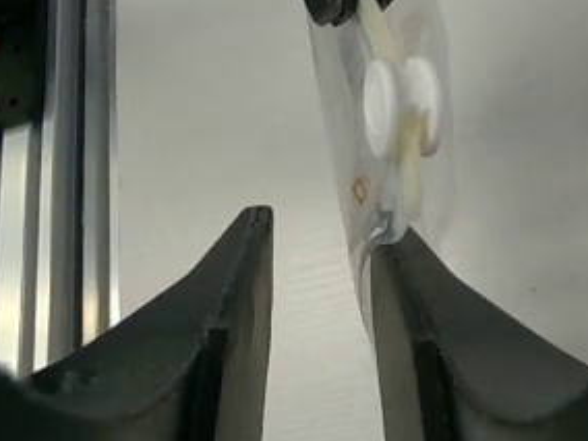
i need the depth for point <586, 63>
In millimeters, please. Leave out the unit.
386
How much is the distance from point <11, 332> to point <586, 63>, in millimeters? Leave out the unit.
343
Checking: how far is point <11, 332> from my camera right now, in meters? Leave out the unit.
0.472
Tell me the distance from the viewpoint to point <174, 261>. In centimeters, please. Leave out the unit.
44.4
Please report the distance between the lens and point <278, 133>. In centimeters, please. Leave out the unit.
44.2
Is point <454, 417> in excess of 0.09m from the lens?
nope
